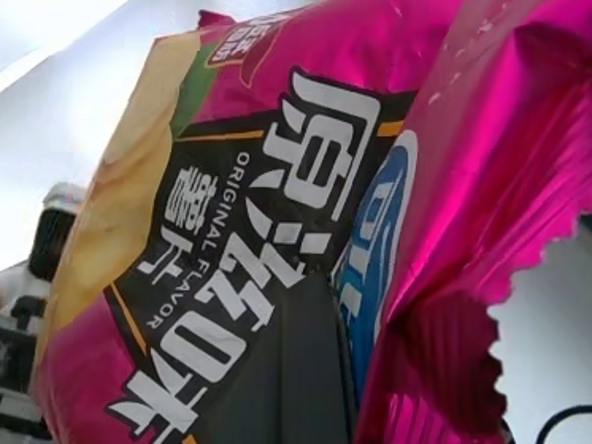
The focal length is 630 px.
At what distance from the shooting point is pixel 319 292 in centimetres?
8.6

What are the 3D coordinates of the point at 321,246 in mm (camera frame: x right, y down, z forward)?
(4, 4, 106)

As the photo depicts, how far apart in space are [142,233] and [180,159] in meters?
0.020

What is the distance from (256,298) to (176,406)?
0.97 inches

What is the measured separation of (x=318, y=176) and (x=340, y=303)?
0.030m

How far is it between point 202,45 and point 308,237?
0.075 meters

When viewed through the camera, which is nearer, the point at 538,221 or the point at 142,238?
the point at 538,221

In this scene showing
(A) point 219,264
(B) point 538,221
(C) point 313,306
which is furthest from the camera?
(A) point 219,264

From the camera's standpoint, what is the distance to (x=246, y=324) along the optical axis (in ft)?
0.367

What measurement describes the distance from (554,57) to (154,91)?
0.128 m

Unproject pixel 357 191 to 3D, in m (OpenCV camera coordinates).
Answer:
(0.010, -0.005, 0.104)

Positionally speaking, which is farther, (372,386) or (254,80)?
(254,80)

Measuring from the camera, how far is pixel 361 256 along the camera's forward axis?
8.7 centimetres

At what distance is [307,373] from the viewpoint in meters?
0.071

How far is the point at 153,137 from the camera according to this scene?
162 millimetres

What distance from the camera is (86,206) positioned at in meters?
0.179

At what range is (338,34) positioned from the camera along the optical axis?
0.372 ft

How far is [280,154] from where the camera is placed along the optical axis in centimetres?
12.1

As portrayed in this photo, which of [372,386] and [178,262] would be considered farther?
[178,262]

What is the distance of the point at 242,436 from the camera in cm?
6.8

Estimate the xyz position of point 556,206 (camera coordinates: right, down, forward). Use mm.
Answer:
(25, -1, 60)

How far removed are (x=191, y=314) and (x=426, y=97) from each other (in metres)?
0.065

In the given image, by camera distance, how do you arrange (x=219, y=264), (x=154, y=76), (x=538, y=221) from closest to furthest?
(x=538, y=221) → (x=219, y=264) → (x=154, y=76)
